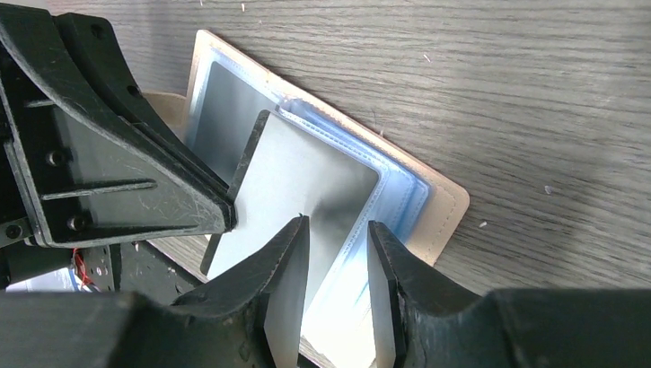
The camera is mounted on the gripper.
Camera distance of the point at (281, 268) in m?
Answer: ~0.096 m
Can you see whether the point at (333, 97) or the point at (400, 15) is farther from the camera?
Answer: the point at (333, 97)
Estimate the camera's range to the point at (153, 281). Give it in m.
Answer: ~0.318 m
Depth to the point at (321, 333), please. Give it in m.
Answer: ~0.178 m
